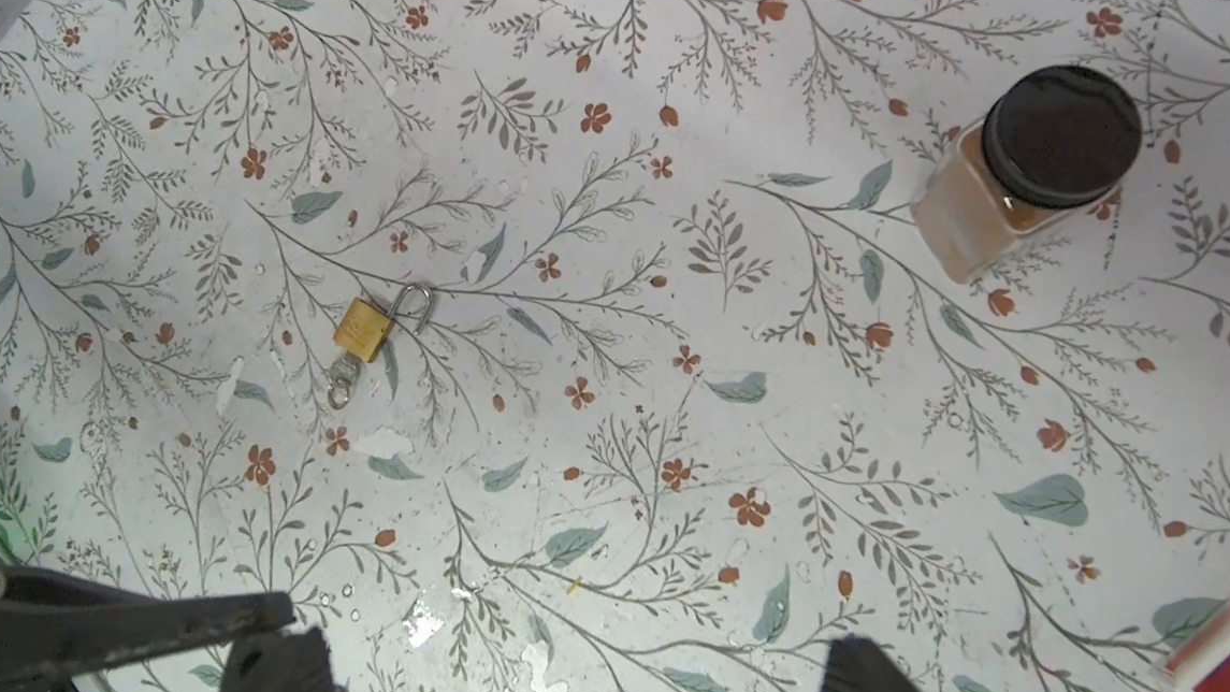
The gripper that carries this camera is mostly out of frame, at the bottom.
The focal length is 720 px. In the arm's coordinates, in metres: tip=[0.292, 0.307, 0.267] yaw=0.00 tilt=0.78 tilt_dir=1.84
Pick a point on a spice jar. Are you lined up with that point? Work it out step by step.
Spice jar: at (1018, 166)
Going straight down, the gripper lands at: (711, 542)
Error right in the image ≈ 0.112 m
Error up in the image ≈ 0.117 m
Image right, in the arm's axes = (cos(yaw), sin(yaw)) = (cos(0.00), sin(0.00)) = (1.000, 0.000)
Image up, in the arm's axes = (-sin(yaw), cos(yaw)) = (0.000, 1.000)
Move = error right × image right + error up × image up = 0.112 × (1.000, 0.000) + 0.117 × (0.000, 1.000) = (0.112, 0.117) m
Target = tip + move = (0.292, 0.307) + (0.112, 0.117) = (0.404, 0.424) m
Length of the move = √(0.112² + 0.117²) = 0.162 m
Lined up (within 0.02 m)? 0.162 ≥ 0.02, so no
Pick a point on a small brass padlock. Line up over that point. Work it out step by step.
Small brass padlock: at (363, 330)
Going straight down, the gripper lands at: (711, 542)
Error right in the image ≈ -0.175 m
Error up in the image ≈ 0.098 m
Image right, in the arm's axes = (cos(yaw), sin(yaw)) = (cos(0.00), sin(0.00)) = (1.000, 0.000)
Image up, in the arm's axes = (-sin(yaw), cos(yaw)) = (0.000, 1.000)
Move = error right × image right + error up × image up = -0.175 × (1.000, 0.000) + 0.098 × (0.000, 1.000) = (-0.175, 0.098) m
Target = tip + move = (0.292, 0.307) + (-0.175, 0.098) = (0.117, 0.405) m
Length of the move = √((-0.175)² + 0.098²) = 0.201 m
Lined up before the move (within 0.02 m)? 0.201 ≥ 0.02, so no
